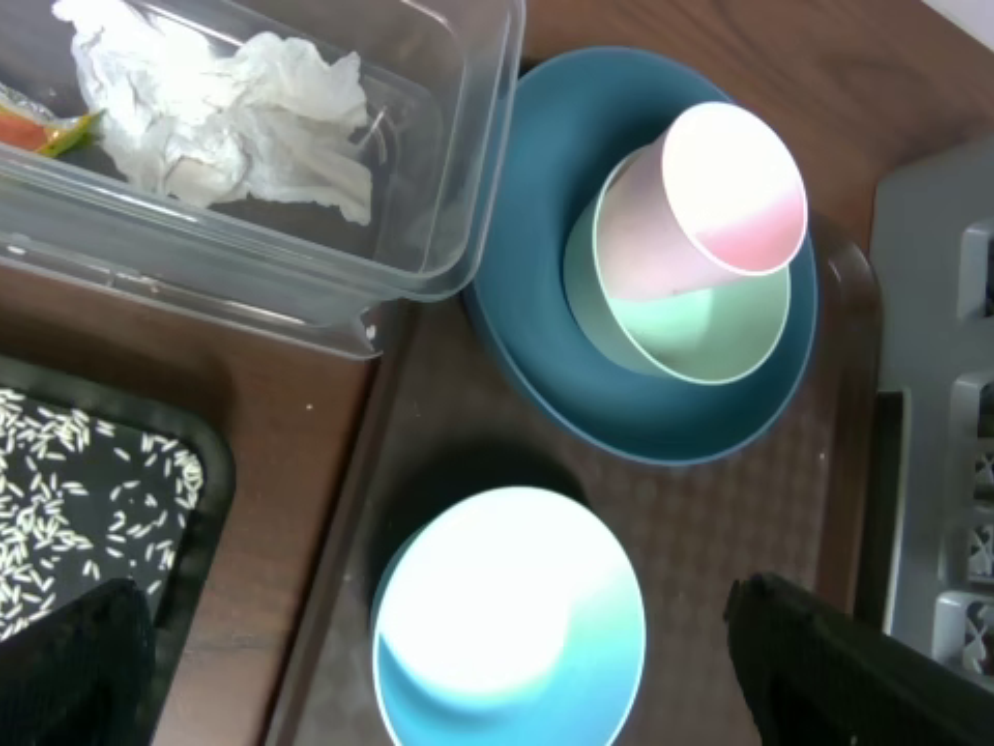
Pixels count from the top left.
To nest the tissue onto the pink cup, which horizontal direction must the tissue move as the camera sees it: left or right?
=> right
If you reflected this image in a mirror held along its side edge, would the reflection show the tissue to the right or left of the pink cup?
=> right
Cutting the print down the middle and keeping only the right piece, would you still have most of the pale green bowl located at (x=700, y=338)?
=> yes
